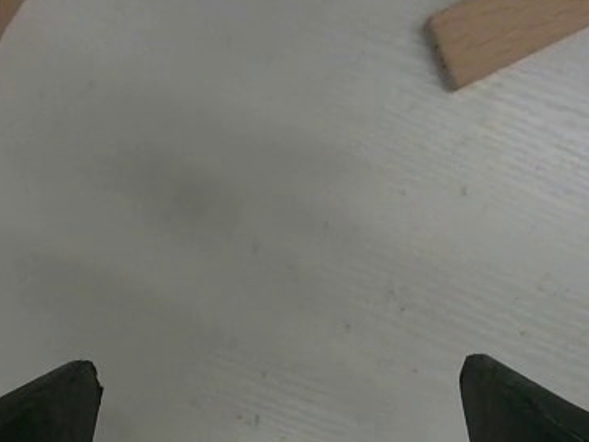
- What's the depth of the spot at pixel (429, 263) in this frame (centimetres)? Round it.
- around 23 cm
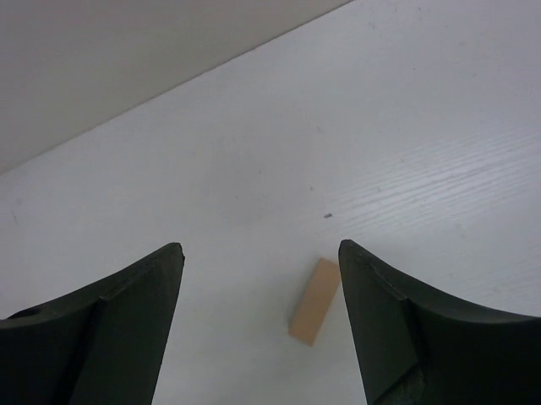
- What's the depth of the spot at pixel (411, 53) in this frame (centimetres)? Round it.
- around 31 cm
